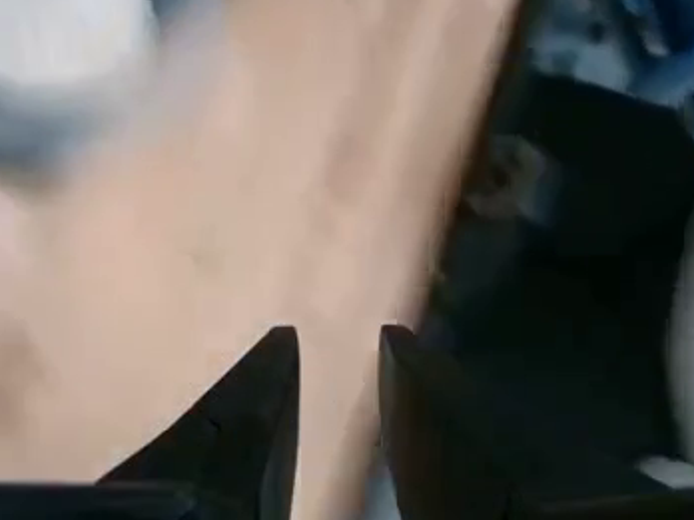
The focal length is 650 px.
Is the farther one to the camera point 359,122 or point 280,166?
point 359,122

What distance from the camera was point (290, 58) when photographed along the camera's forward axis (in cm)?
39.1

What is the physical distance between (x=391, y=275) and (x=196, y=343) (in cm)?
13.9

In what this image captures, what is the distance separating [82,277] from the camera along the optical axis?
33.0cm

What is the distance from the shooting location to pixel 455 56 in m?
0.458

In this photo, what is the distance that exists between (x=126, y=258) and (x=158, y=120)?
0.085 metres

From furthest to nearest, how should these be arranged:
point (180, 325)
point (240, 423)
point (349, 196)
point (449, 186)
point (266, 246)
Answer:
1. point (449, 186)
2. point (349, 196)
3. point (266, 246)
4. point (180, 325)
5. point (240, 423)

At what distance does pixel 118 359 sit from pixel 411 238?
0.675ft

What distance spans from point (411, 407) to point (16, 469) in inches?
11.88

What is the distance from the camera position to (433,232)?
450mm

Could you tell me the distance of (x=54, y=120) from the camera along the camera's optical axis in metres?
0.297

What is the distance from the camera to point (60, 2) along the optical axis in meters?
0.298

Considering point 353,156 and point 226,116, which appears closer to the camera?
point 226,116

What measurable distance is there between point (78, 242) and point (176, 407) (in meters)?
0.107

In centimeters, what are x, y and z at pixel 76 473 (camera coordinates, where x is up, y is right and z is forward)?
(-11.3, -14.3, 33.0)

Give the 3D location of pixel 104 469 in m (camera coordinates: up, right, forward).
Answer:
(-0.113, -0.131, 0.338)

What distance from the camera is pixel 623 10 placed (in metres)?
1.145

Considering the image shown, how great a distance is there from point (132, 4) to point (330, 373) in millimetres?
243

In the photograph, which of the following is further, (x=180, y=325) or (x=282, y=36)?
(x=282, y=36)

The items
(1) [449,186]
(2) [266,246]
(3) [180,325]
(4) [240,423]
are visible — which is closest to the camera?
(4) [240,423]

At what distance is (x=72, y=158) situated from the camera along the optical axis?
0.323 meters

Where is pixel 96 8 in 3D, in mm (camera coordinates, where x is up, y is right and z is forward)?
(126, -125, 306)

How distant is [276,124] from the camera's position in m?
0.387
